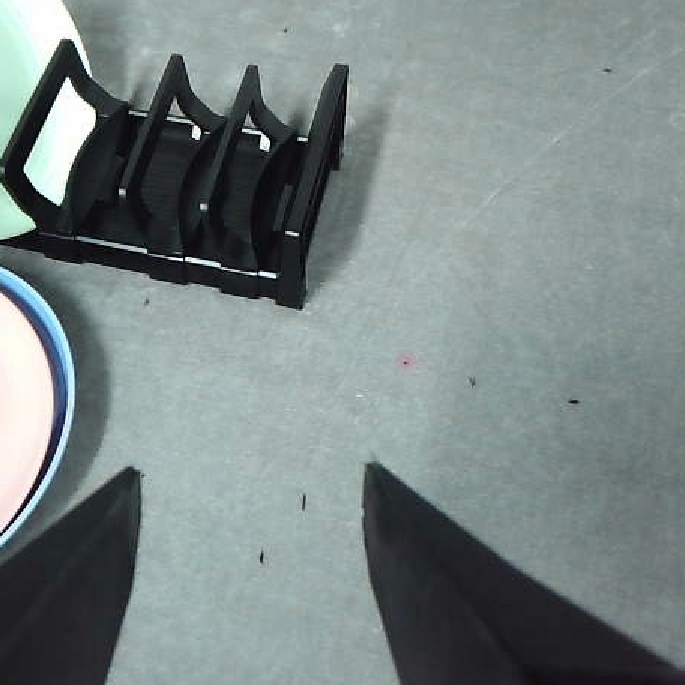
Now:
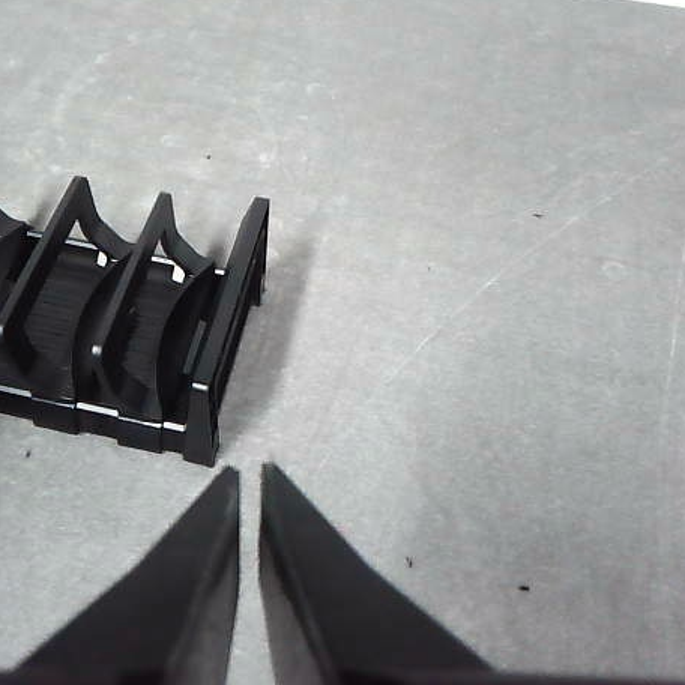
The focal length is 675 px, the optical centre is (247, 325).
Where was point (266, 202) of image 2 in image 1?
[345, 68]
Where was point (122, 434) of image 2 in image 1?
[224, 283]
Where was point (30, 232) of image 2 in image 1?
[132, 111]
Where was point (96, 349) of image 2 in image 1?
[203, 206]
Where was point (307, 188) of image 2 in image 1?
[381, 55]
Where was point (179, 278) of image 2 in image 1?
[265, 147]
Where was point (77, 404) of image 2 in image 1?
[185, 258]
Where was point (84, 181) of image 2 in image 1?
[180, 58]
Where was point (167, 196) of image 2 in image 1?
[254, 67]
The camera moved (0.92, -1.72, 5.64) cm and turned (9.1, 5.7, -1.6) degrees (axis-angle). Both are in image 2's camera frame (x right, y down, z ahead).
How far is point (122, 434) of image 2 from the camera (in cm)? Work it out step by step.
Match in image 1: (224, 283)
Lens distortion: small
With the camera's turn undone = (224, 283) rotated by (-9.1, -5.7, 1.6) degrees = (156, 389)
Disparity in y = 389 - 434 = -45 px
Pixels from centre = 389 - 325 = 64 px
Depth = (focal length · move down - pixels from centre · move ahead) / disparity = (675 · (-1.72) - 64 · 5.64) / (-45) = (-1161 - 360.96) / (-45) = -1521.96 / (-45) = 33.8 cm
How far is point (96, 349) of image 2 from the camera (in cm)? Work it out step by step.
Match in image 1: (203, 206)
Lens distortion: small
With the camera's turn undone = (203, 206) rotated by (-9.1, -5.7, 1.6) degrees = (138, 312)
Disparity in x = 138 - 96 = 42 px
Pixels from centre = 138 - 247 = -109 px
Depth = (focal length · move right - pixels from centre · move ahead) / disparity = (675 · 0.92 - (-109) · 5.64) / 42 = (621 - (-614.76)) / 42 = 1235.76 / 42 = 29.4 cm
